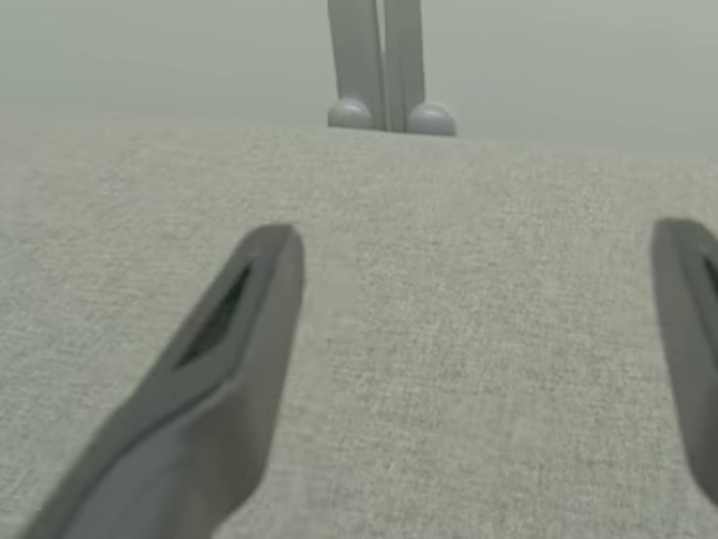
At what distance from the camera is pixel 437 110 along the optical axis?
0.734 m

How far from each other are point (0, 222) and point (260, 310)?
0.305m

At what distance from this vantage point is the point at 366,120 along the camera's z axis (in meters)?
0.761

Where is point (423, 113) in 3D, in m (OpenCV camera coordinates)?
(0.055, -0.132, 0.739)

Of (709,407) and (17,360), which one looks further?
(17,360)

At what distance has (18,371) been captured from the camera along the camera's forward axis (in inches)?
11.57

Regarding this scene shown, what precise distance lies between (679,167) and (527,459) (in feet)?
0.634

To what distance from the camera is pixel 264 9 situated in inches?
28.48

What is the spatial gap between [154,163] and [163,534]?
13.68 inches

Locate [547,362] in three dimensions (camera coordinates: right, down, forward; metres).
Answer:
(0.059, 0.029, 0.277)

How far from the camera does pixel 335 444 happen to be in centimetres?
25.8

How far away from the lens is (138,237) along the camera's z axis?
353 mm

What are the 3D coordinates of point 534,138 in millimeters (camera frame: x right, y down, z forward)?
(146, -108, 717)

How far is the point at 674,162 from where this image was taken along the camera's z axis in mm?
391

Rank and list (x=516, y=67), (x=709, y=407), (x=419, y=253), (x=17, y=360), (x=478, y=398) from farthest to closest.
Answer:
(x=516, y=67), (x=419, y=253), (x=17, y=360), (x=478, y=398), (x=709, y=407)

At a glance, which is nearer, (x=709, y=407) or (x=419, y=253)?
(x=709, y=407)

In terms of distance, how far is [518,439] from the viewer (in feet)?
0.834

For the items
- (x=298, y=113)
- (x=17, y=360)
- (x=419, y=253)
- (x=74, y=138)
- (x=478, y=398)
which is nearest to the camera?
(x=478, y=398)

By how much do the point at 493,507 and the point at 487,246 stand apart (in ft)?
0.390

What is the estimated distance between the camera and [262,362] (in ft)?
0.301

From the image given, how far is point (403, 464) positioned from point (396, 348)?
0.154 ft

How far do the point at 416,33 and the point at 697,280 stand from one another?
2.077ft

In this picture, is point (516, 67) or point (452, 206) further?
point (516, 67)
